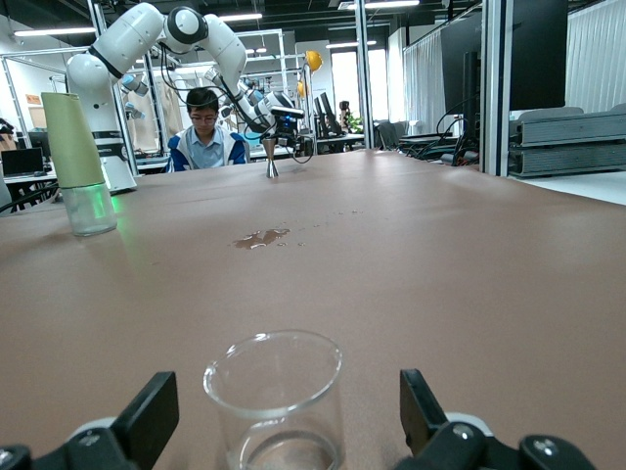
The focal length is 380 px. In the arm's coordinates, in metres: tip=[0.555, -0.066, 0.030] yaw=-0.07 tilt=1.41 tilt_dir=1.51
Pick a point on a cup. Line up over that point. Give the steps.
Cup: pixel (272, 386)
Going straight down, the gripper lands at: (294, 404)
Gap right in the picture ≈ -0.009 m
Gap up in the picture ≈ 0.006 m
Picture right, in the arm's axes = (cos(yaw), sin(yaw)) = (cos(-0.07), sin(-0.07)) = (0.998, -0.070)
Picture up, in the arm's axes = (-sin(yaw), cos(yaw)) = (0.070, 0.998)
Move = gap right * picture right + gap up * picture up = -0.009 * (0.998, -0.070) + 0.006 * (0.070, 0.998) = (-0.009, 0.007) m
New position = tip + move = (0.555, -0.066) + (-0.009, 0.007) = (0.546, -0.059) m
Length of the move = sqrt((-0.009)^2 + 0.007^2) = 0.011 m
Lined up before moving (within 0.02 m)? 0.011 < 0.02, so yes
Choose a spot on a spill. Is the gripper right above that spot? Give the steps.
Spill: pixel (255, 240)
Going straight down, the gripper lands at: (294, 404)
Gap right in the picture ≈ -0.070 m
Gap up in the picture ≈ 0.358 m
Picture right, in the arm's axes = (cos(yaw), sin(yaw)) = (cos(-0.07), sin(-0.07)) = (0.998, -0.070)
Picture up, in the arm's axes = (-sin(yaw), cos(yaw)) = (0.070, 0.998)
Move = gap right * picture right + gap up * picture up = -0.070 * (0.998, -0.070) + 0.358 * (0.070, 0.998) = (-0.045, 0.362) m
New position = tip + move = (0.555, -0.066) + (-0.045, 0.362) = (0.510, 0.296) m
Length of the move = sqrt((-0.045)^2 + 0.362^2) = 0.365 m
Lined up (within 0.02 m)? 0.365 >= 0.02, so no
